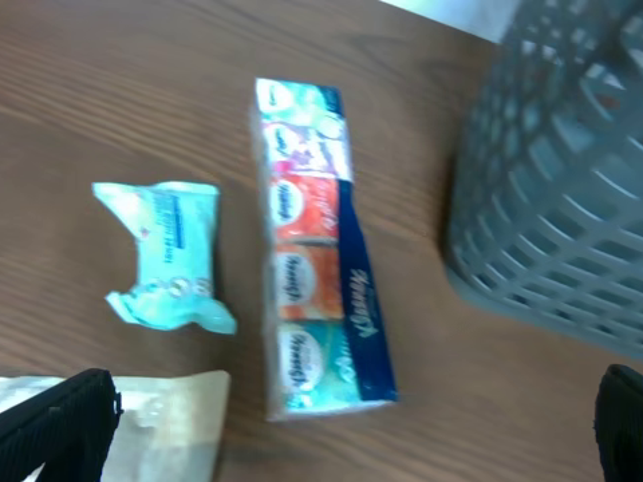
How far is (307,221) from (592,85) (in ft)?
0.58

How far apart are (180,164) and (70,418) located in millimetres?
313

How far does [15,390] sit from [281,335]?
0.17 metres

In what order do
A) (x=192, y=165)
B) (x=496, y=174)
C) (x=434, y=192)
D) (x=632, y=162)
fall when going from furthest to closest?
(x=434, y=192) → (x=192, y=165) → (x=496, y=174) → (x=632, y=162)

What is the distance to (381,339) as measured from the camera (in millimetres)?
270

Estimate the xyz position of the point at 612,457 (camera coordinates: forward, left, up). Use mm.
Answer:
(88, -60, -44)

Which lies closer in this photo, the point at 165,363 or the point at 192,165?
the point at 165,363

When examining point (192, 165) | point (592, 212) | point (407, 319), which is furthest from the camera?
point (192, 165)

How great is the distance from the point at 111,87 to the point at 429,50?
0.36 meters

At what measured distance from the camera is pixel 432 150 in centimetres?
44.0

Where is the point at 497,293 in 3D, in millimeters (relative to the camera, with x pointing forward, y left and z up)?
(313, -127, -38)

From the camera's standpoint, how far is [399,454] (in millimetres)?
292

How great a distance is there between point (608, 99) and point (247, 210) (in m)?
0.26

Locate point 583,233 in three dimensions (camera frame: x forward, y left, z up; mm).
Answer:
(225, -137, 4)

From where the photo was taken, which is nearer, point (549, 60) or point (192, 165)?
point (549, 60)

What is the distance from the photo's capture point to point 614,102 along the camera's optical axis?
0.577 ft

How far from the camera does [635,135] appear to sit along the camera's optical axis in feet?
0.57

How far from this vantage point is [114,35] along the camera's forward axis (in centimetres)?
42.9

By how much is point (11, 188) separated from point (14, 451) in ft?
1.08

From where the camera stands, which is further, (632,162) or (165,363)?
(165,363)

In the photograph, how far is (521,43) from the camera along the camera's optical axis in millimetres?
290

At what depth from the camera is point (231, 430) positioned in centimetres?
27.9

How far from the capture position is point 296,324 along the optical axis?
26.1 cm
